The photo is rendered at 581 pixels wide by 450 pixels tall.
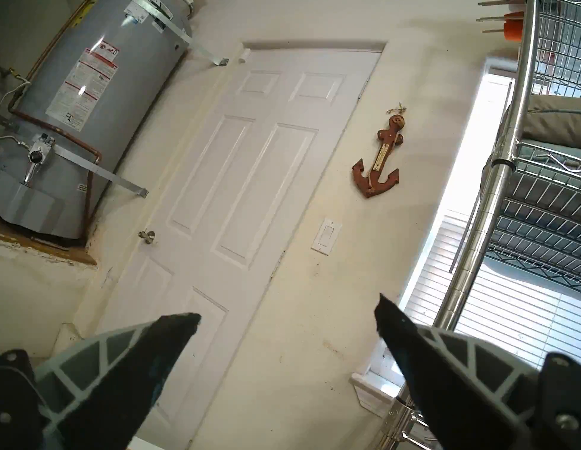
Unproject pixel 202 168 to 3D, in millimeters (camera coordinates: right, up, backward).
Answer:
(-438, 290, -1439)

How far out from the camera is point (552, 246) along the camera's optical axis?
0.473m

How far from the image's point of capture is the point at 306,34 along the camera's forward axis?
1402 mm

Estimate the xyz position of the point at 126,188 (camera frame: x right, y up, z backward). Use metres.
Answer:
(-0.959, 0.220, -1.626)

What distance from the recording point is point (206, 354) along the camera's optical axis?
1.066 metres

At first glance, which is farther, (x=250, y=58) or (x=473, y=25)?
(x=250, y=58)

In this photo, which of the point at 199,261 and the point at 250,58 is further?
the point at 250,58

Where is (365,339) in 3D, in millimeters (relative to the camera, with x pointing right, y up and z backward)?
(224, -338, -824)

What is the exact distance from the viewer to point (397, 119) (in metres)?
0.986

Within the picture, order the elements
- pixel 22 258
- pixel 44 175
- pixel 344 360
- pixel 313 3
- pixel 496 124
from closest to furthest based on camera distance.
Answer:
pixel 344 360 < pixel 496 124 < pixel 22 258 < pixel 44 175 < pixel 313 3

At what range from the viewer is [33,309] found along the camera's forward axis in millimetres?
1237

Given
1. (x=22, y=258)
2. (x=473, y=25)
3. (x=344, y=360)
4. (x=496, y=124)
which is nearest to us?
(x=344, y=360)

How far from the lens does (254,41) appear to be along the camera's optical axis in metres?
1.575

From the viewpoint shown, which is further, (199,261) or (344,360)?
(199,261)

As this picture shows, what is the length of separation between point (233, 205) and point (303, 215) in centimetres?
36.4

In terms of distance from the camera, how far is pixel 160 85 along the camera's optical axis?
1.736m

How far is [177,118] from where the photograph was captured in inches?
64.74

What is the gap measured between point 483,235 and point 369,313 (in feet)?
1.923

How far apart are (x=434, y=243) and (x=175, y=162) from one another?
4.347 ft

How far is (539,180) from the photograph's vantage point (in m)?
0.373

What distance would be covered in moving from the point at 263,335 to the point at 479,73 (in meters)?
1.199

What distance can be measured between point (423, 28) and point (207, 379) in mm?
1648

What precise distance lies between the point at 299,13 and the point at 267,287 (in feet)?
4.768
